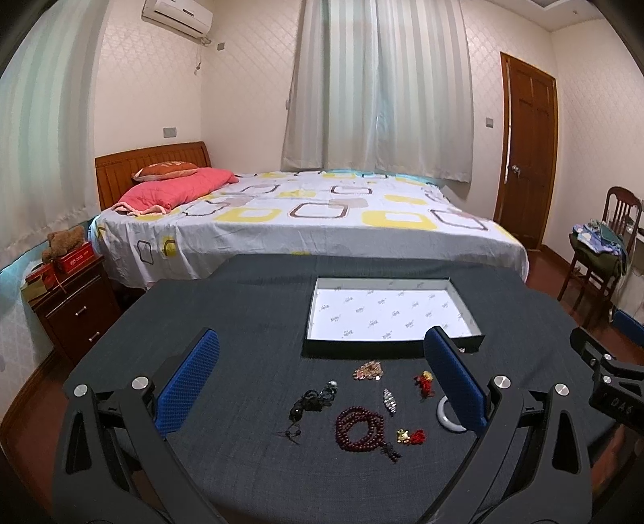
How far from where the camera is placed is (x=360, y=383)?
0.34 metres

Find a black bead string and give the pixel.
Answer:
[312,401]

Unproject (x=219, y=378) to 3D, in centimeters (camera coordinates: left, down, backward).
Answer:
(16.2, 18.6, -33.7)

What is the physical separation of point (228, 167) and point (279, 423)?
2314 mm

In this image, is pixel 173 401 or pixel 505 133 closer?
pixel 173 401

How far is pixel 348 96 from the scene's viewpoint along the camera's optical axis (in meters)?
1.68

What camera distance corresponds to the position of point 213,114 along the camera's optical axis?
1.90 meters

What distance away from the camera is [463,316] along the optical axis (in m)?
0.45

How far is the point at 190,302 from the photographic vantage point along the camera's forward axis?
0.52 meters

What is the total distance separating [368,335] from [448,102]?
81.86 inches

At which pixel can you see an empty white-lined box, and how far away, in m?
(387, 310), 0.493 m

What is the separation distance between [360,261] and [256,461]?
23.30 inches

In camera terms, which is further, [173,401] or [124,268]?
[124,268]

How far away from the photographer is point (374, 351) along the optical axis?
38.3 cm

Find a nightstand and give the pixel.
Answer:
[69, 306]

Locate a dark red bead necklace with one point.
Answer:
(360,429)

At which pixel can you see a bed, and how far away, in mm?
[306,226], 786 mm

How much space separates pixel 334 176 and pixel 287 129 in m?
0.64

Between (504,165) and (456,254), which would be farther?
(504,165)

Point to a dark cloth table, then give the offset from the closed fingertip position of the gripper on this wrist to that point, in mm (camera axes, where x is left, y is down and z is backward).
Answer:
[242, 315], offset (165, 76, -354)

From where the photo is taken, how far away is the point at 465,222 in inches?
33.44

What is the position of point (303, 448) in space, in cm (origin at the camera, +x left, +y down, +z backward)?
(2.4, 23.2, -24.4)

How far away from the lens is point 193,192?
126.3 cm
